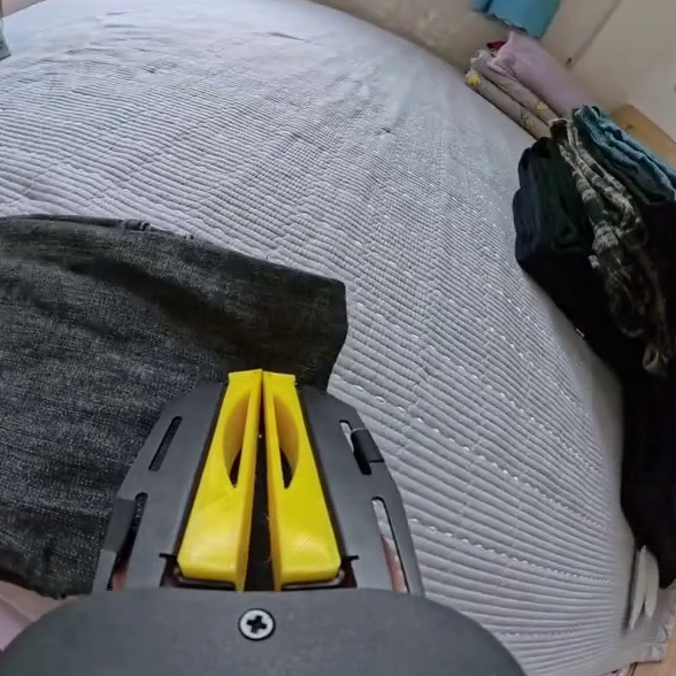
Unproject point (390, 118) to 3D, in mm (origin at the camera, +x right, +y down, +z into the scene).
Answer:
(116, -403, 534)

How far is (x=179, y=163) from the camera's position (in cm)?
27.1

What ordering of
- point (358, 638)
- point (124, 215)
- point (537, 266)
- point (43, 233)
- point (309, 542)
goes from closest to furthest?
point (358, 638) < point (309, 542) < point (43, 233) < point (124, 215) < point (537, 266)

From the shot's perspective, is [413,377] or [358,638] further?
[413,377]

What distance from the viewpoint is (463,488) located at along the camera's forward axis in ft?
0.792

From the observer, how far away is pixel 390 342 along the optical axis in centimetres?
27.1

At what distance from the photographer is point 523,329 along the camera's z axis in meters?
0.389

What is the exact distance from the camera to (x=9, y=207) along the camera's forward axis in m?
0.169

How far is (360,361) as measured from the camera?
0.248 m

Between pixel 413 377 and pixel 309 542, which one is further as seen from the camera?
pixel 413 377

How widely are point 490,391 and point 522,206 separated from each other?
0.424 metres

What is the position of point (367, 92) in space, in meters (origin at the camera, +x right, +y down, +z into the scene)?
(0.087, -0.504, 0.573)

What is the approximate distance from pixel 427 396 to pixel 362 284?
4.32 inches

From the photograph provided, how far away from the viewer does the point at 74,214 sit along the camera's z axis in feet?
0.637

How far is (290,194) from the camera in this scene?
1.013 ft

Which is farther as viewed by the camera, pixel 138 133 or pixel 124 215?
pixel 138 133

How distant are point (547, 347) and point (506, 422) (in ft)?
0.570

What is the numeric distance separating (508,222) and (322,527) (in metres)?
0.608

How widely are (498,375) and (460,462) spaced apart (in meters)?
0.114

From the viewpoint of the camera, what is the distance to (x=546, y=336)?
413 mm

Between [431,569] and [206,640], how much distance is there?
0.225 meters

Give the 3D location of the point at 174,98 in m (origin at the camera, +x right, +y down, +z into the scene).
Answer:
(-0.195, -0.330, 0.328)

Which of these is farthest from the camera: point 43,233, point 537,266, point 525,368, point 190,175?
point 537,266
